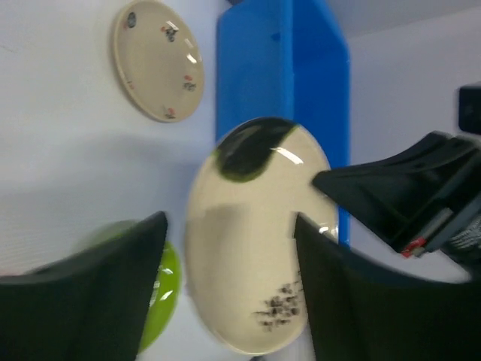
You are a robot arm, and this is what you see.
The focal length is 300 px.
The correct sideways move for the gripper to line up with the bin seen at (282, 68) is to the right.
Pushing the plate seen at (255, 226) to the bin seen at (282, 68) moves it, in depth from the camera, farther
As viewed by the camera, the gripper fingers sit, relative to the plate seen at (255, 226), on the left.
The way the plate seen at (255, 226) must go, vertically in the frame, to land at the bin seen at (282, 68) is up.
